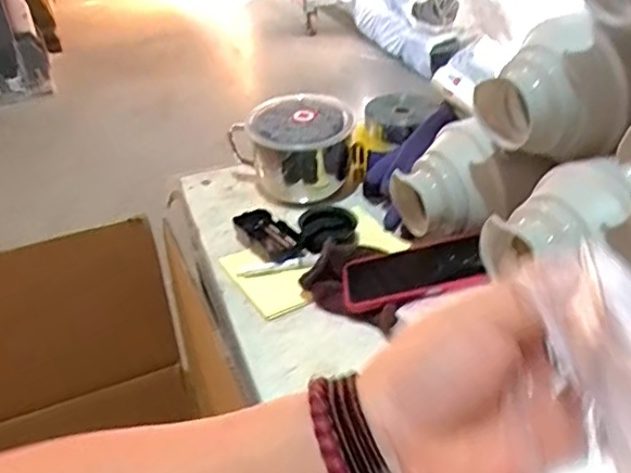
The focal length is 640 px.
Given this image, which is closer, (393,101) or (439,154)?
(439,154)

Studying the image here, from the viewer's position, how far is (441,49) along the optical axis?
2.710 meters

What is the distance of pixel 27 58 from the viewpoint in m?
2.536

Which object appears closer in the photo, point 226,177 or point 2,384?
point 2,384

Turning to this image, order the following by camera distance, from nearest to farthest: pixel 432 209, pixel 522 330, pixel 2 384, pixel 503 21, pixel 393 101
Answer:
pixel 522 330 → pixel 432 209 → pixel 2 384 → pixel 393 101 → pixel 503 21

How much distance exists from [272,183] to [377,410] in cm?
68.8

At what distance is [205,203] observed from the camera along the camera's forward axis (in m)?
0.909

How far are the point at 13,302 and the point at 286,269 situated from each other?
0.333 metres

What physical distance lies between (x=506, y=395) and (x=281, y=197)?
0.662 metres

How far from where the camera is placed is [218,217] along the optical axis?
0.885m

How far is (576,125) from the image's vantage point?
595mm

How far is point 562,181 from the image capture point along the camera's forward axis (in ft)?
1.923

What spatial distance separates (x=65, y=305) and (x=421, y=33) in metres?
2.281

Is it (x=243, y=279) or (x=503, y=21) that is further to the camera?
(x=503, y=21)

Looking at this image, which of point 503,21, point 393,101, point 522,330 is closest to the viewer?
point 522,330

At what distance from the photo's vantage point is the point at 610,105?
1.938 feet

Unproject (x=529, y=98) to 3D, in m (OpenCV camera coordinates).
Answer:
(0.201, -0.130, 0.603)

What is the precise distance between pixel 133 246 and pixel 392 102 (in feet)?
1.418

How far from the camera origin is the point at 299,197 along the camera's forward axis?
897 millimetres

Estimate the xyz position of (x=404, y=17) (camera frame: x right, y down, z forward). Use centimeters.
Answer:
(37.6, -92.3, 271.2)

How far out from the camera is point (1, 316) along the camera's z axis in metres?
0.783

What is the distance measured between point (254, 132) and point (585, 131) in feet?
1.438

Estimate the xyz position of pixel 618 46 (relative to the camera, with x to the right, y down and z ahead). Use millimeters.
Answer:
(278, -175, 590)
